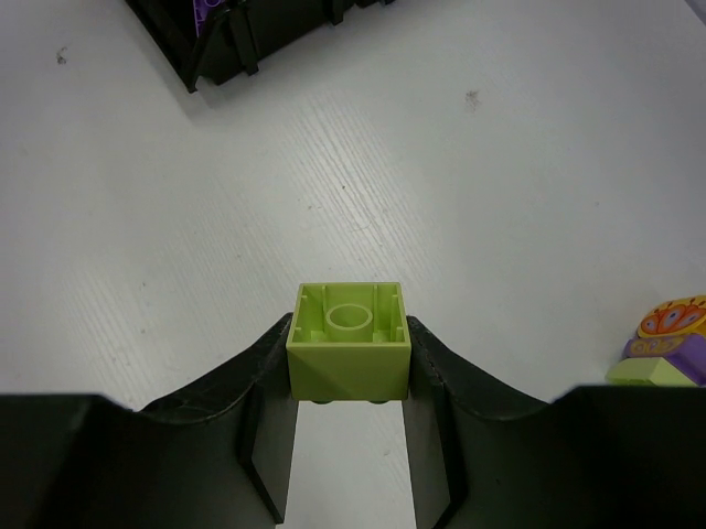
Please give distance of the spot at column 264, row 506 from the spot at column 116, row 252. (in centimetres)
29.6 cm
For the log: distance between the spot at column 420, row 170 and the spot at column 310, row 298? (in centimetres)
25.5 cm
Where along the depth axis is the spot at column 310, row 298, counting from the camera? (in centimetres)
13.7 cm
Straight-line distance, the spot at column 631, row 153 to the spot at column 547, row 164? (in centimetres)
8.1 cm
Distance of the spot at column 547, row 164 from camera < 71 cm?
Yes
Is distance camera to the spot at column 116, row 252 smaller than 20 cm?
No
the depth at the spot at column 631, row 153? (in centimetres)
38.3 cm
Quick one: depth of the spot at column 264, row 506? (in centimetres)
8.9 cm
